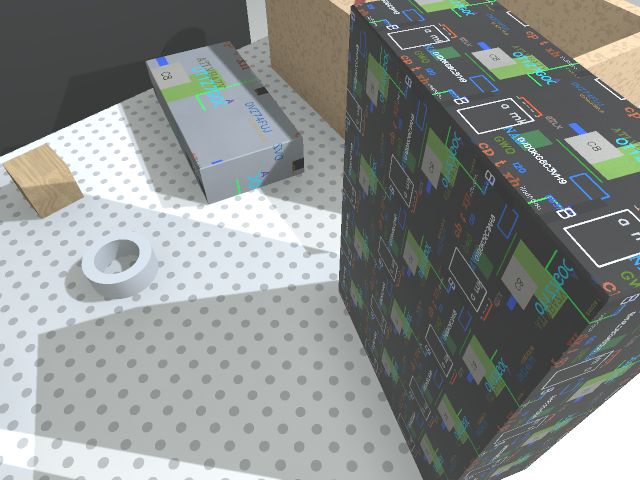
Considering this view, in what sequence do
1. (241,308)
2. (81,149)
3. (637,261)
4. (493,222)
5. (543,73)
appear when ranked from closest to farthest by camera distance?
(637,261), (493,222), (543,73), (241,308), (81,149)

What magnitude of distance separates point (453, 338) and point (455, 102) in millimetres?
86

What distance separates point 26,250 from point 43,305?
0.196 ft

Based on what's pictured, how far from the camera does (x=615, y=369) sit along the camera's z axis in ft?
0.503

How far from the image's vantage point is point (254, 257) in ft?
1.207

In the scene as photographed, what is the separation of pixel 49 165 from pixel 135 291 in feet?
0.437

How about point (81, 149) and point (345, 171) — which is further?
point (81, 149)

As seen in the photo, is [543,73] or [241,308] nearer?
[543,73]

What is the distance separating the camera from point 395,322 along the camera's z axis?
0.788 feet

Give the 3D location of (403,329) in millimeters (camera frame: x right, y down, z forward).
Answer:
(40, 43, 231)

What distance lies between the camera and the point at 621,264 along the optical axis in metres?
0.107

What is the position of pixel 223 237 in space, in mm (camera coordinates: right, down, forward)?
(-77, -2, 381)

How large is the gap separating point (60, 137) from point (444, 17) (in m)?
0.412

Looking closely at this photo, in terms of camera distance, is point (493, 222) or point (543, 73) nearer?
point (493, 222)

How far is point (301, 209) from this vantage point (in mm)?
400

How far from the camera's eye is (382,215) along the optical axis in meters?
0.218

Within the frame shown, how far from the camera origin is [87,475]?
0.882 feet

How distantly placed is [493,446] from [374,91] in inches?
5.71

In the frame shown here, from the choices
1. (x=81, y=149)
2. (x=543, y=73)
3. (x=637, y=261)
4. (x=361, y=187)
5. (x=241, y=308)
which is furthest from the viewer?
(x=81, y=149)

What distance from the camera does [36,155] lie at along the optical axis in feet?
1.279

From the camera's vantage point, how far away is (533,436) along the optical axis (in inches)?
7.70

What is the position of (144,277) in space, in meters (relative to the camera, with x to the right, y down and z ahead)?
(-0.126, 0.027, 0.343)

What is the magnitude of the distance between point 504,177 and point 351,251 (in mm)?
164
